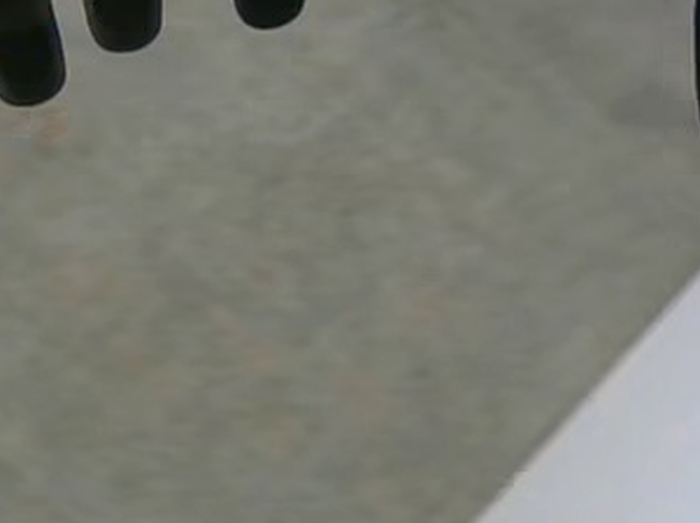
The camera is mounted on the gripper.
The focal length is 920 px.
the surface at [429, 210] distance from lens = 640mm
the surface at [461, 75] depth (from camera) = 642mm
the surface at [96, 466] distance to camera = 619mm
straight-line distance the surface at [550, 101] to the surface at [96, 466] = 402mm
